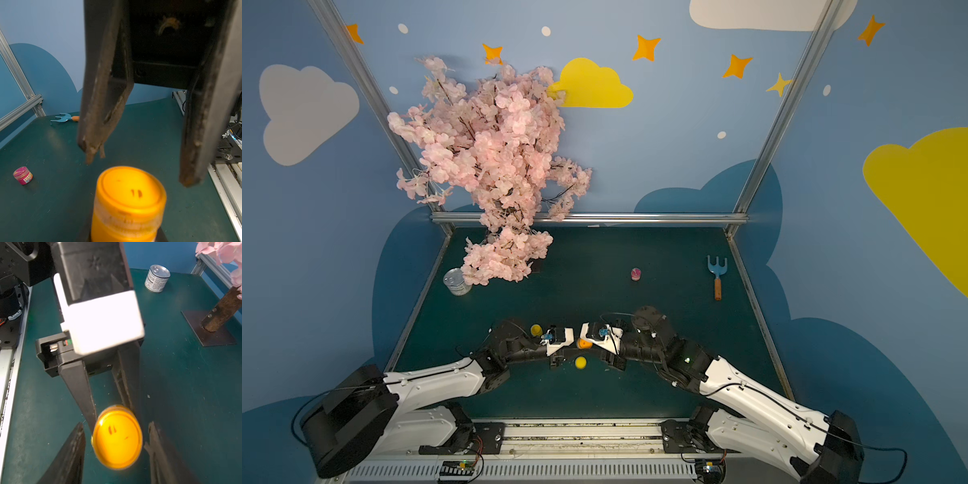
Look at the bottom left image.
The sideways correction needed to align the end effector with the lid seen at column 116, row 437 is 0.1 cm to the right.
The vertical component of the lid seen at column 116, row 437's offset from the gripper axis, in the wrist image, is 0.8 cm down.
Looking through the camera, the lid seen at column 116, row 437 is about 10.2 cm away.
